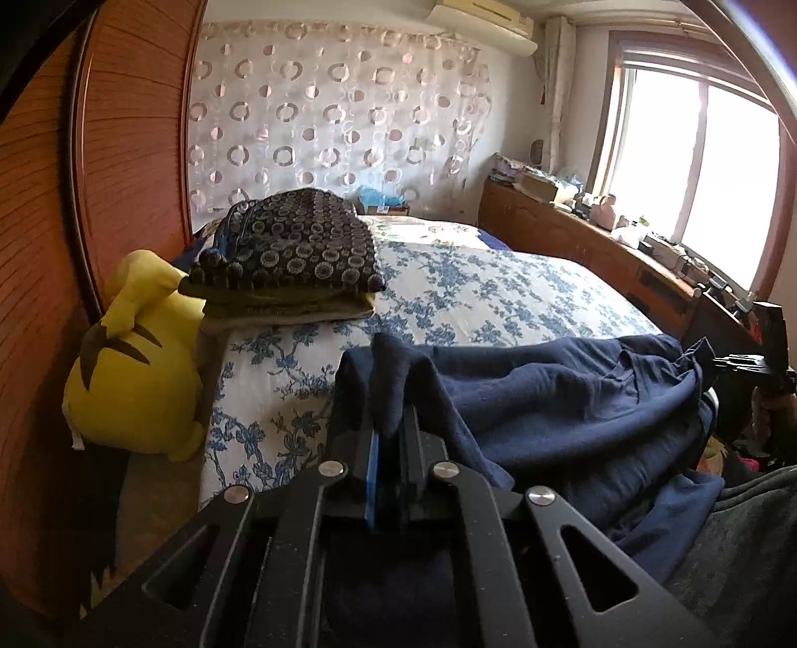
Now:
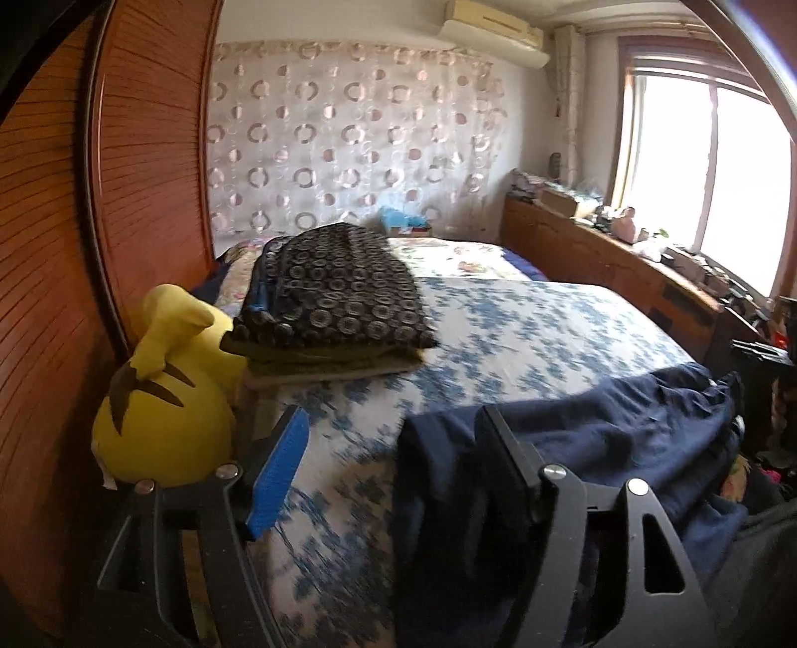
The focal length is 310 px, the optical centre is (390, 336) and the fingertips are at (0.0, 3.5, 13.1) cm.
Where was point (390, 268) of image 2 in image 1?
[348, 224]
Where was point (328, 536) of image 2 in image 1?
[260, 466]
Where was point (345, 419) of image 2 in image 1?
[290, 359]
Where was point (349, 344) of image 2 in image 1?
[297, 285]
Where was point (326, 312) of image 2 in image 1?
[276, 253]
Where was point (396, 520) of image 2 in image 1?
[328, 452]
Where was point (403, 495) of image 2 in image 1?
[336, 427]
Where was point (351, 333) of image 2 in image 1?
[298, 272]
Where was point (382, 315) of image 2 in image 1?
[330, 258]
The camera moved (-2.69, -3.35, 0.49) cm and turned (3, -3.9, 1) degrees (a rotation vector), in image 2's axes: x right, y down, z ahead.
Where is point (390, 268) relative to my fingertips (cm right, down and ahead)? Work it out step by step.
Match in image 1: (348, 224)
Lens distortion: too large to triangulate
Estimated depth ≈ 34.8 cm
Right of the camera ≈ 0.0 cm
Down from the camera ≈ -7.8 cm
Offset = (right, down, depth) - fingertips = (0.0, -7.8, 34.8) - (0.0, 3.5, 13.1) = (0.0, -11.3, 21.7) cm
If I closed now, would that point be between the fingertips? no
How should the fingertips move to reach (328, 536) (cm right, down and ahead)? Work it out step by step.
Match in image 1: (260, 466)
Lens distortion: too large to triangulate
Estimated depth ≈ 15.4 cm
Right of the camera ≈ -3.7 cm
Down from the camera ≈ 11.9 cm
Offset = (right, down, depth) - fingertips = (-3.7, 11.9, 15.4) - (0.0, 3.5, 13.1) = (-3.7, 8.4, 2.3) cm
If I closed now, would that point be between the fingertips? no
